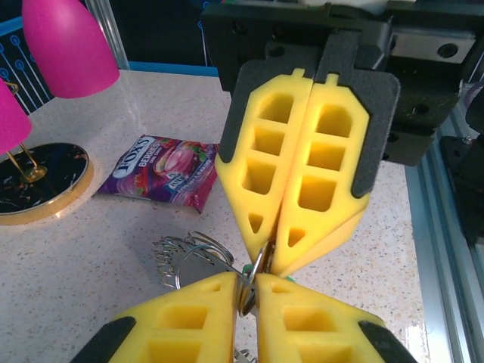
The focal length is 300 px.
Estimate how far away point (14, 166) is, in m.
0.439
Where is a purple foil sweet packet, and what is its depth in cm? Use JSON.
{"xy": [162, 172], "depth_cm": 39.8}
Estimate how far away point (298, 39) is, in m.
0.109
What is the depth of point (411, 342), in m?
0.259
